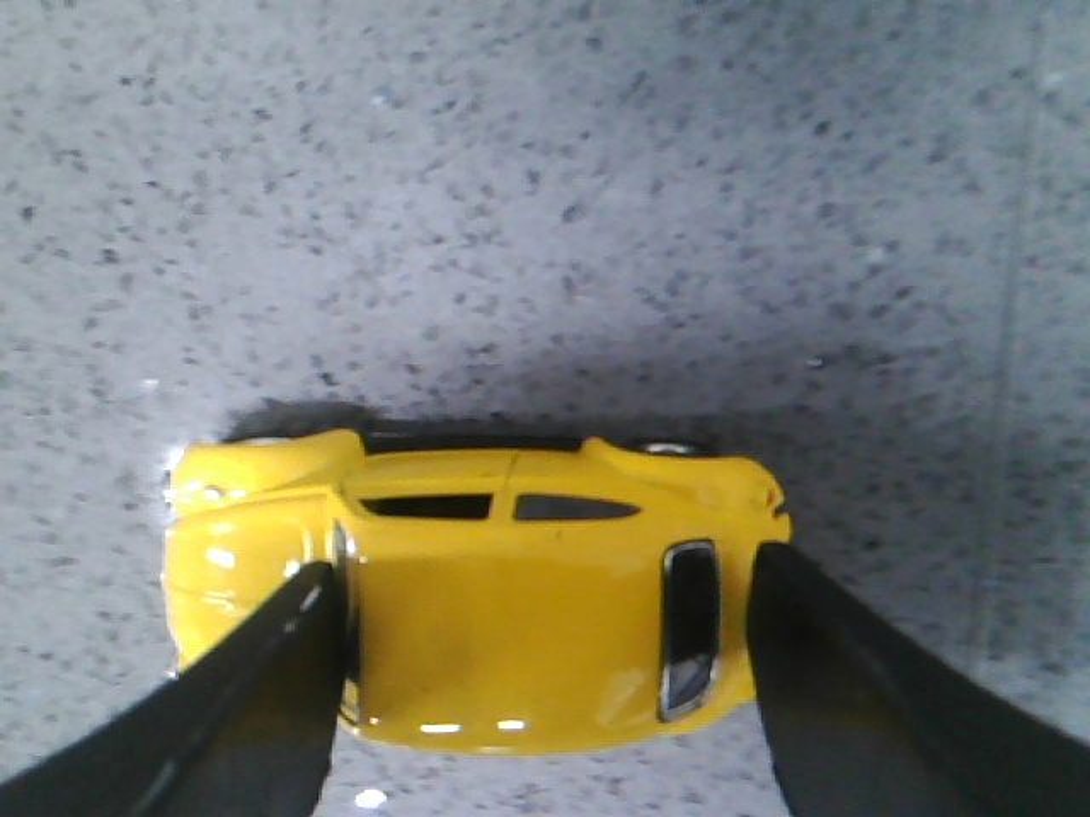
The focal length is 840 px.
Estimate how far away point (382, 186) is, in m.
0.146
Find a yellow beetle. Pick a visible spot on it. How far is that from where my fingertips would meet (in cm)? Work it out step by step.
Where the fingertips would meet: pixel (561, 618), depth ≈ 11.7 cm
Yellow beetle: pixel (547, 599), depth ≈ 11.4 cm
Forward = object depth - fingertip depth = 11.4 - 11.7 = -0.3 cm
Right of the fingertips ≈ -0.2 cm
Down from the fingertips ≈ -0.3 cm
Total distance = √(forward² + right² + down²) = √((-0.3)² + (-0.2)² + (-0.3)²) = 0.5 cm
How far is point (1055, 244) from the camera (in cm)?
14.4
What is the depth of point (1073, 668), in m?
0.152
